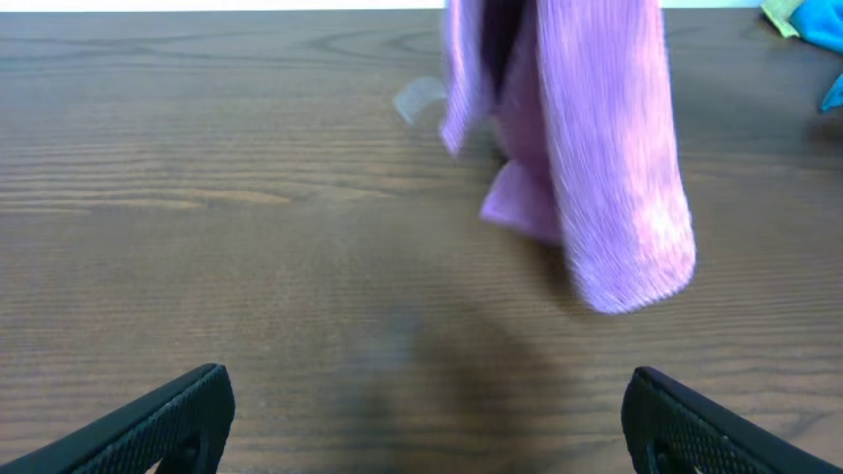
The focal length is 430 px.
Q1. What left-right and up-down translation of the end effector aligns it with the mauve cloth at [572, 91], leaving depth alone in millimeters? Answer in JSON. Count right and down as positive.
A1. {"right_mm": 59, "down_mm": -50}

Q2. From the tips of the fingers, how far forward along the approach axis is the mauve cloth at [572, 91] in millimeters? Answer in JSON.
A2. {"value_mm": 106}

